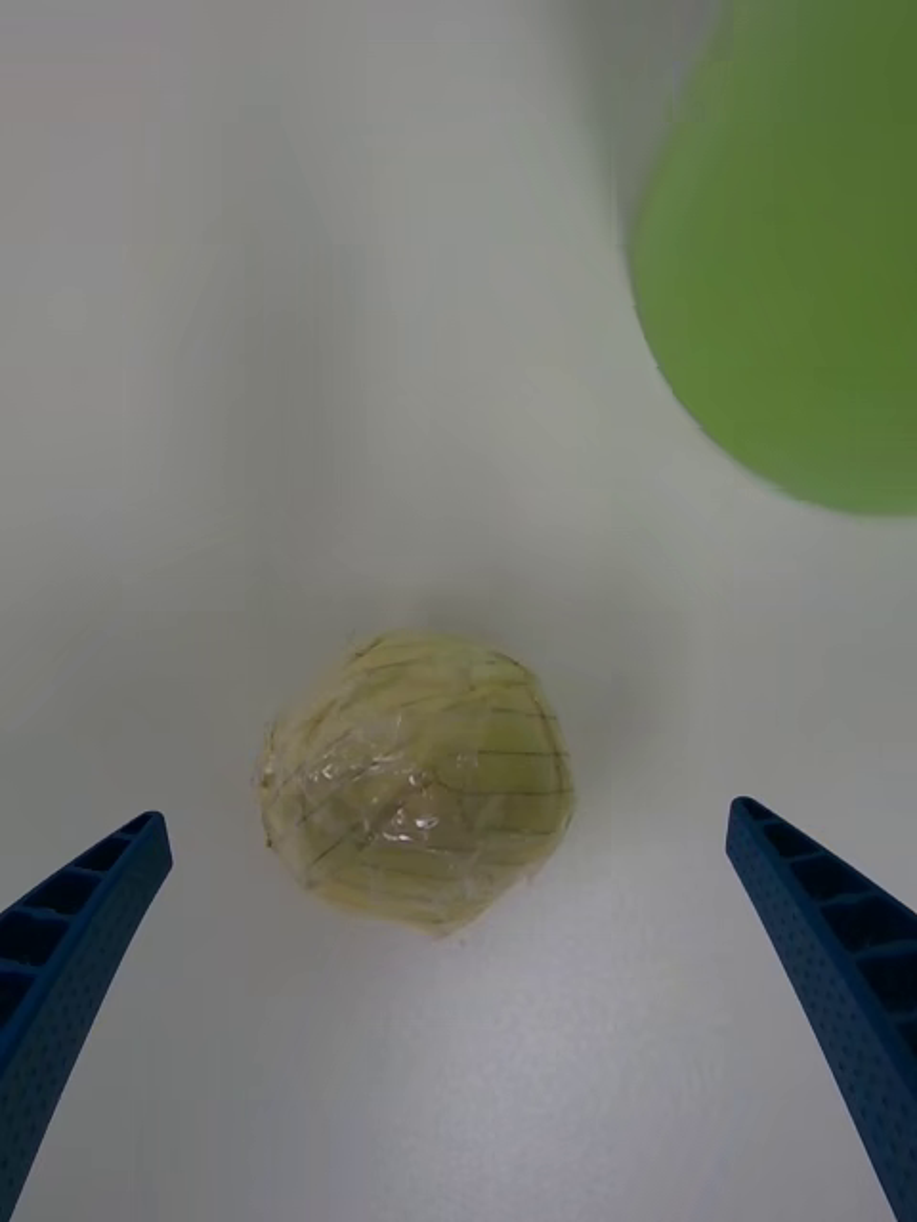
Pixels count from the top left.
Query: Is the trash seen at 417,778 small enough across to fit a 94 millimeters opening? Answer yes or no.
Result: Yes.
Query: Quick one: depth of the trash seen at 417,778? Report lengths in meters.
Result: About 0.139 meters.
